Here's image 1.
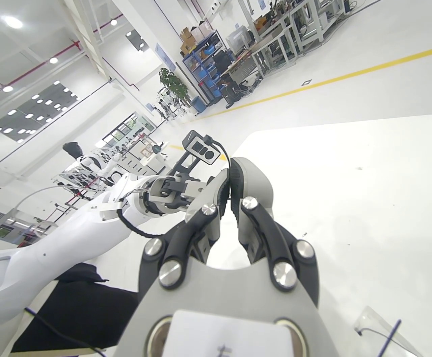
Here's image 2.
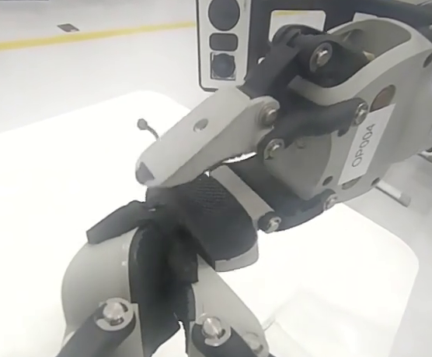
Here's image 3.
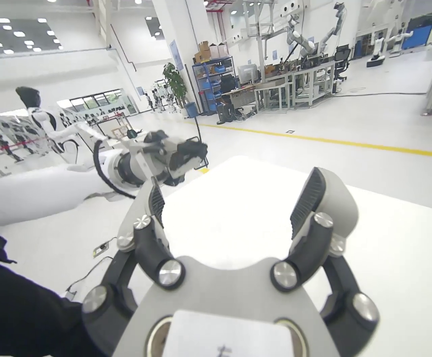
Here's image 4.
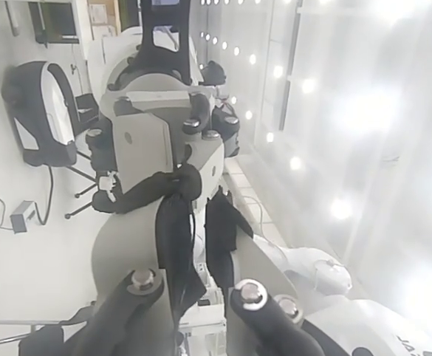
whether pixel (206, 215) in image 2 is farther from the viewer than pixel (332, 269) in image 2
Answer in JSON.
{"result": false}
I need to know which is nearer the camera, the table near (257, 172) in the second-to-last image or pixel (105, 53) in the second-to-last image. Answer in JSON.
{"result": "table near (257, 172) in the second-to-last image"}
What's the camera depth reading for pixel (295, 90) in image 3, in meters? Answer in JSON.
{"result_m": 3.73}
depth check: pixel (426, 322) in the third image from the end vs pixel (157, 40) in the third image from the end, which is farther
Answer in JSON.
{"result": "pixel (157, 40) in the third image from the end"}
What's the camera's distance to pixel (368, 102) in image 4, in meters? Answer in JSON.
{"result_m": 4.90}
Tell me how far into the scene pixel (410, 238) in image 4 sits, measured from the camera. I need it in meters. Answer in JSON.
{"result_m": 4.29}
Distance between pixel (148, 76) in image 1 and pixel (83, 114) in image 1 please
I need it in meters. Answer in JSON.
{"result_m": 2.52}
